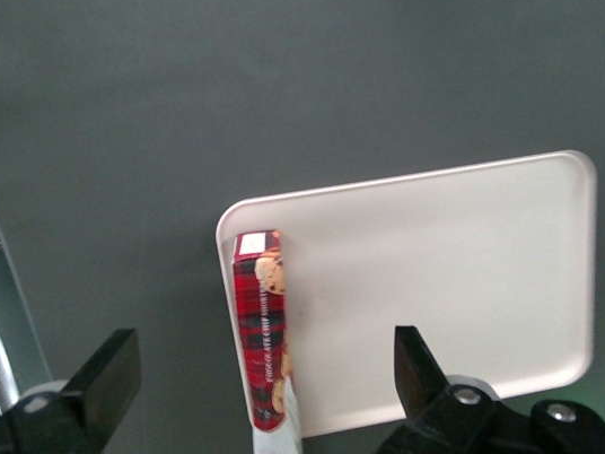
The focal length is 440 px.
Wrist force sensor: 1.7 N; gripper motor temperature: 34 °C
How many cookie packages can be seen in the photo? Just one
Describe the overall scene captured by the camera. A pale rectangular tray with rounded corners lies on a dark grey surface. A narrow red plaid package with pictures of cookies sits along the tray's left side. Black gripper fingers show at the bottom of the view.
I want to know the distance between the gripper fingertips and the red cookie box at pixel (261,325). about 19.3 cm
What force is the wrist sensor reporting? The wrist sensor is reporting a force of 1.7 N.
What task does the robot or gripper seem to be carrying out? It seems to be placing a package of cookies on a tray or picking it up from there.
